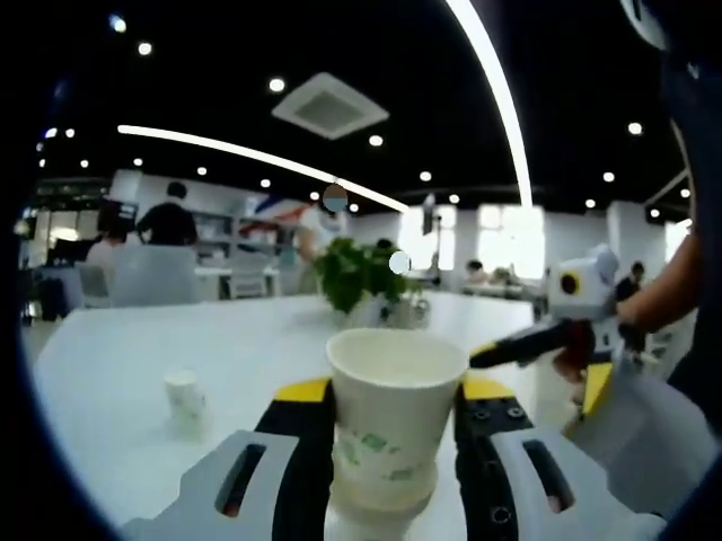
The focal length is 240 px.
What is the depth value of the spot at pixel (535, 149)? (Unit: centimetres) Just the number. 279.2
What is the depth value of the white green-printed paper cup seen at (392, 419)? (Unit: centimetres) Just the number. 7.7
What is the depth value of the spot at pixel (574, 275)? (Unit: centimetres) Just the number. 19.2
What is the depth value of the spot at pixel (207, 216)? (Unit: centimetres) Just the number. 381.2
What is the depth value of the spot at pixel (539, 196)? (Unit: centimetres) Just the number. 441.7
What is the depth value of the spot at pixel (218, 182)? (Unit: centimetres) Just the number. 395.0
